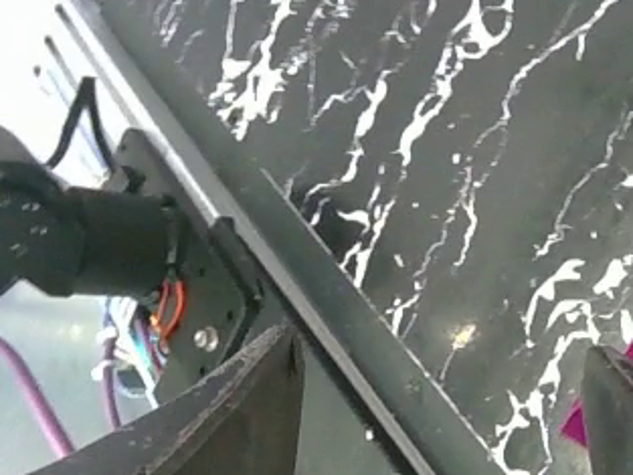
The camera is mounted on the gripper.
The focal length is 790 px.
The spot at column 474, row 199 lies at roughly 32.7 cm from the camera.
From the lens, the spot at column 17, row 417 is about 68.2 cm away.
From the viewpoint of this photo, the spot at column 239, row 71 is 48.1 cm away.
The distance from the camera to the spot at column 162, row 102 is 55.7 cm.
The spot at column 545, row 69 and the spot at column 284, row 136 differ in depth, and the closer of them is the spot at column 545, row 69.
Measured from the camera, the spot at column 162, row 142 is 53.7 cm away.
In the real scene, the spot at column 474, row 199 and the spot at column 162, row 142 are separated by 27.0 cm, point to point.
